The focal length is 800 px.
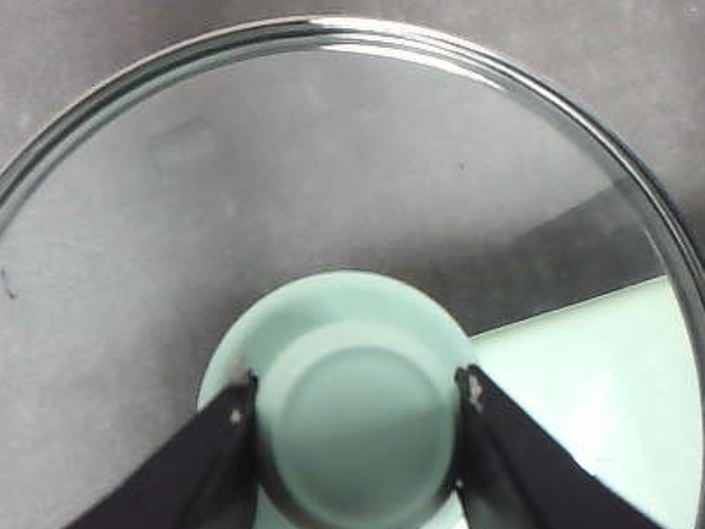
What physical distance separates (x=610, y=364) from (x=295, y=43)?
0.607 feet

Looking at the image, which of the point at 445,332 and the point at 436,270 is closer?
the point at 445,332

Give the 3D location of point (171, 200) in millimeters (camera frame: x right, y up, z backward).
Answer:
(-90, 32, -397)

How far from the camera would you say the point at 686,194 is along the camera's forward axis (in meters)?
0.415

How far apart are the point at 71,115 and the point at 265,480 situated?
83mm

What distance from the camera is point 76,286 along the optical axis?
0.391m

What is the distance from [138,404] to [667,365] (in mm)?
237

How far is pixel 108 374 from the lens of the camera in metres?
0.386

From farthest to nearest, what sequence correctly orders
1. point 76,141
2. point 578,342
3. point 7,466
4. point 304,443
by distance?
point 7,466
point 578,342
point 76,141
point 304,443

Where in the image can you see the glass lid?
(311, 186)

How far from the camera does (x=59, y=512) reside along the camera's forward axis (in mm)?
377

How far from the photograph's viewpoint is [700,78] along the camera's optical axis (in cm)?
42.4

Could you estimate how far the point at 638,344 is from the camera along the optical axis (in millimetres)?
283

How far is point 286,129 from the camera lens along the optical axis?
1.303 feet

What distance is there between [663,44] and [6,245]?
1.242 ft

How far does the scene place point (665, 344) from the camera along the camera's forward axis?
0.276m

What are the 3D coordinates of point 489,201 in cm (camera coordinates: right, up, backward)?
(7.0, 3.2, -40.7)

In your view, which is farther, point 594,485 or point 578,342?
point 578,342
